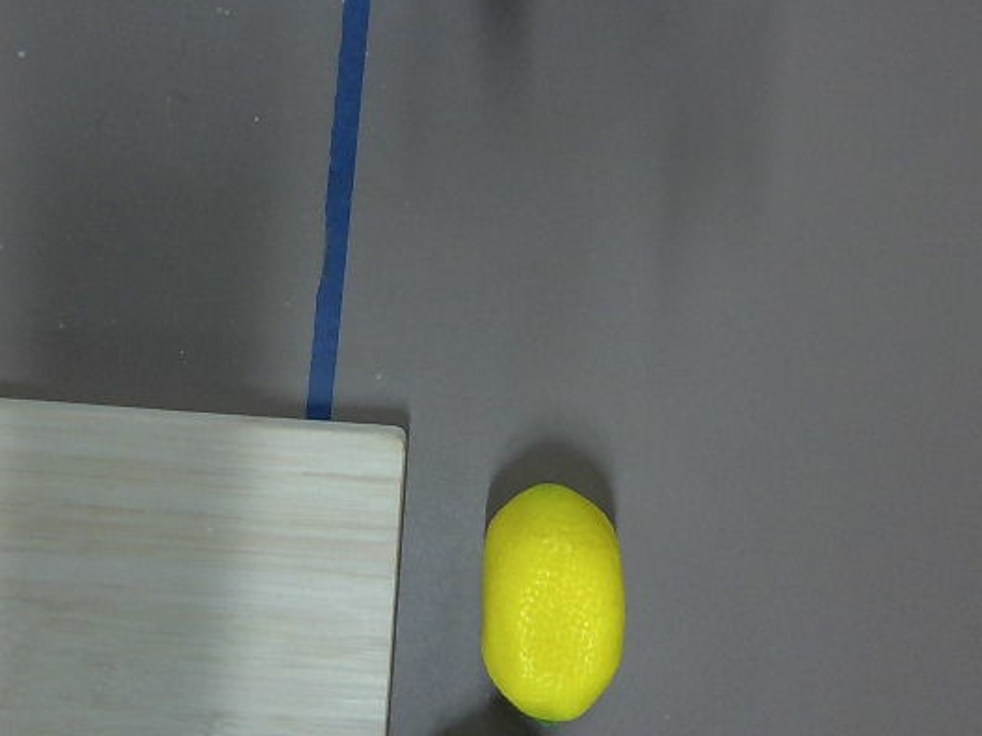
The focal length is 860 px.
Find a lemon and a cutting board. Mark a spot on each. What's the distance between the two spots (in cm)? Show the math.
Lemon: pixel (553, 638), depth ~ 29.9 cm
Cutting board: pixel (101, 569), depth ~ 32.6 cm
Gap in the image plane ~ 17.0 cm
Depth gap = 32.6 - 29.9 = 2.7 cm
Straight-line distance = sqrt(gap in the image plane**2 + depth gap**2) = sqrt(17.0**2 + 2.7**2) = 17.2 cm
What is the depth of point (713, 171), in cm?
33.5
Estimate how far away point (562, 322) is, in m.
0.338
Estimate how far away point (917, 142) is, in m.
0.337
